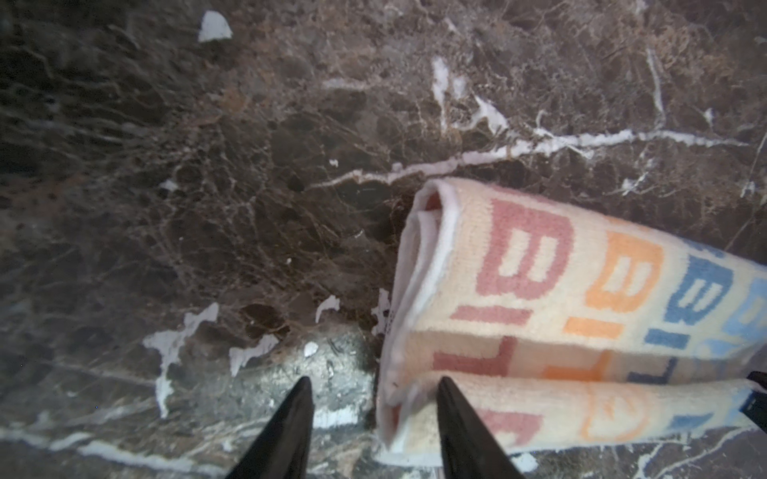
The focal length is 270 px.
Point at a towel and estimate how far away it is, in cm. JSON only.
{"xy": [592, 325], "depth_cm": 13.0}
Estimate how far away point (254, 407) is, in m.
0.11
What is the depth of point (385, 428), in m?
0.11
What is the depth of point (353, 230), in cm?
11.3
